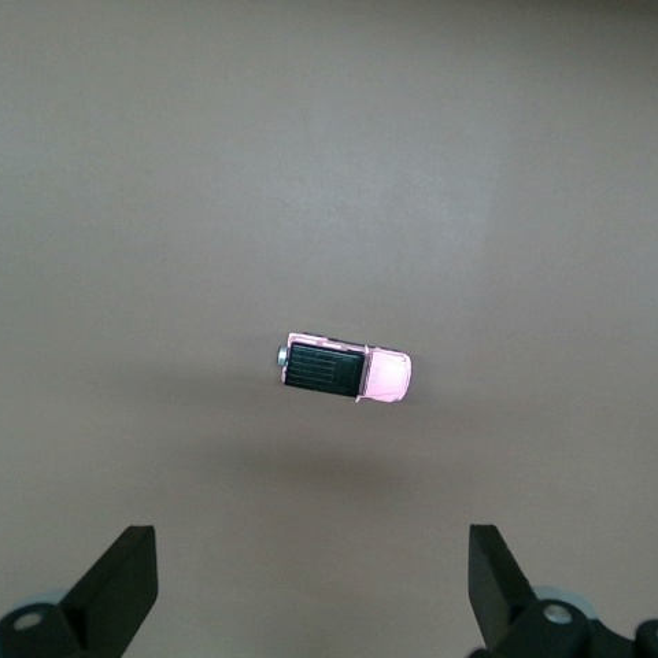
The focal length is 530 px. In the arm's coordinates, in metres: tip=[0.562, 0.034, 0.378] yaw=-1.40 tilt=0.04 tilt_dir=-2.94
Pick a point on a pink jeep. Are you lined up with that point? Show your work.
Pink jeep: at (322, 363)
Where the gripper would land: (335, 355)
Error right in the image ~ -0.013 m
Error up in the image ~ -0.008 m
Image right, in the arm's axes = (cos(yaw), sin(yaw)) = (cos(-1.40), sin(-1.40)) = (0.170, -0.985)
Image up, in the arm's axes = (-sin(yaw), cos(yaw)) = (0.985, 0.170)
Move = error right * image right + error up * image up = -0.013 * (0.170, -0.985) + (-0.008) * (0.985, 0.170) = (-0.010, 0.011) m
Goal = tip + move = (0.562, 0.034) + (-0.010, 0.011) = (0.552, 0.045) m
Length of the move = sqrt((-0.010)**2 + 0.011**2) = 0.015 m
Lined up (within 0.02 m)? 0.015 < 0.02, so yes
